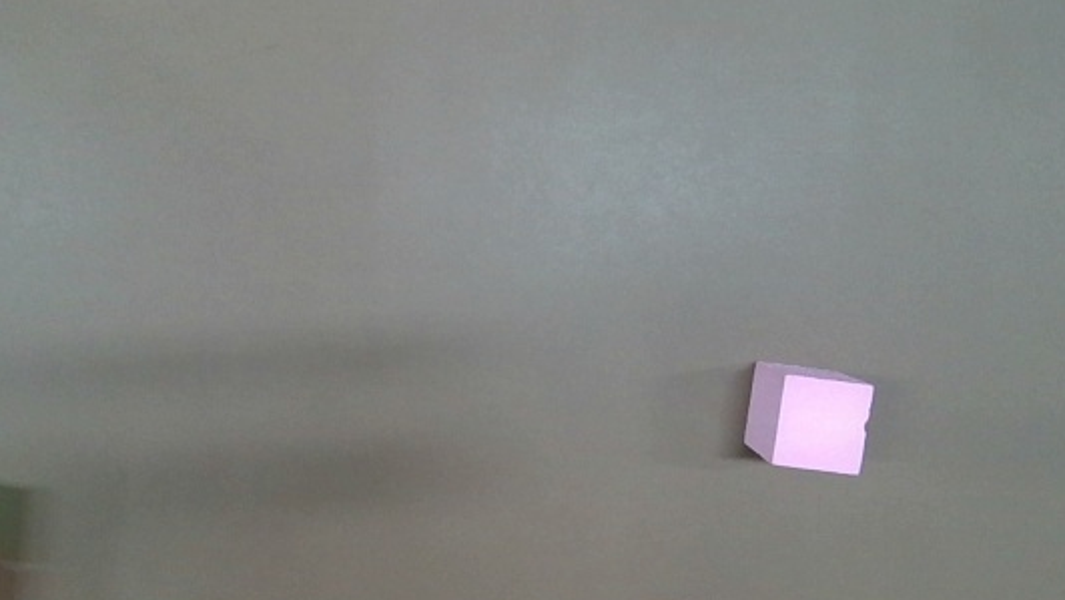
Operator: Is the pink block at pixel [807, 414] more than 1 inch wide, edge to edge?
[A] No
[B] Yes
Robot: B
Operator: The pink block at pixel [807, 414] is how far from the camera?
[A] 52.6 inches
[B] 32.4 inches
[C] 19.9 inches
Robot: C
